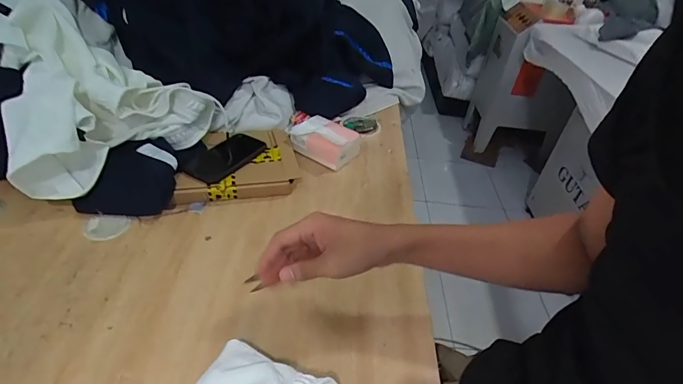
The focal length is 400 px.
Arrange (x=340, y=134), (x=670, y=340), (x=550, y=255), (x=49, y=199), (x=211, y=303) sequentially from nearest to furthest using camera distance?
1. (x=670, y=340)
2. (x=550, y=255)
3. (x=211, y=303)
4. (x=49, y=199)
5. (x=340, y=134)

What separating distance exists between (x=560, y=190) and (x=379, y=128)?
1198 mm

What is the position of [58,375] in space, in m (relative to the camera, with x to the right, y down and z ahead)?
(-0.320, 0.208, 0.451)

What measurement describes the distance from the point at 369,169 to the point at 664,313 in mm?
559

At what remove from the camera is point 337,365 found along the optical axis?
48.8cm

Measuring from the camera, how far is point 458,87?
2.776m

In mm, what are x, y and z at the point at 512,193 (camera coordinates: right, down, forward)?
(963, 10, 2242)

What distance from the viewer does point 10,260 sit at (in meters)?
0.569

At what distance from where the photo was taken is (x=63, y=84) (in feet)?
2.102

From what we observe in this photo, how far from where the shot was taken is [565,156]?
5.697ft

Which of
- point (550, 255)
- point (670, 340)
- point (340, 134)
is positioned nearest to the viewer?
point (670, 340)

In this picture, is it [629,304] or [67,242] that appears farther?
[67,242]

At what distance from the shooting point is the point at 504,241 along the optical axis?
459 millimetres

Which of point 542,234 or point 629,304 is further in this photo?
point 542,234

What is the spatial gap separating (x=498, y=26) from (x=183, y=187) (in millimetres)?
2179

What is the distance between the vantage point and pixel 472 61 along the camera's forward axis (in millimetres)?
2520

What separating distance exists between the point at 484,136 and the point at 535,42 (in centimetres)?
68.0

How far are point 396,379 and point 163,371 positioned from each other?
27.6 cm

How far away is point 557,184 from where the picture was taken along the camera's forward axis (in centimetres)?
176.8

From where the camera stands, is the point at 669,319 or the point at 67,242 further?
the point at 67,242

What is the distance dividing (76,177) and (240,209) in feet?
0.869

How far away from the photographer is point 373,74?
107.8cm

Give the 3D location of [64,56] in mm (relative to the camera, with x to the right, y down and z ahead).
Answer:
(-472, -230, 679)
